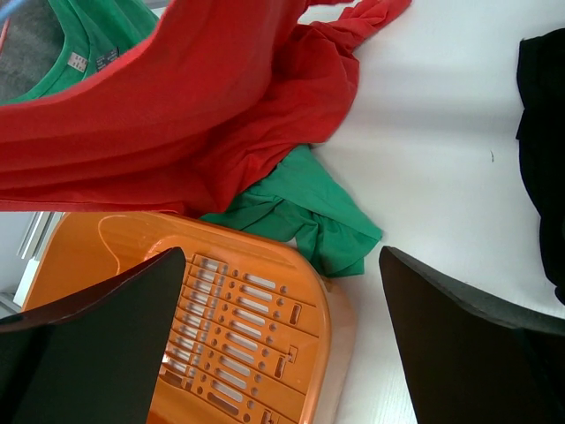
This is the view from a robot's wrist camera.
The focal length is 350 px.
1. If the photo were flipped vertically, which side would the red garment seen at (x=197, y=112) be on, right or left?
left
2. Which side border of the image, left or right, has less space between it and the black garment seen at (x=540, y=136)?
right
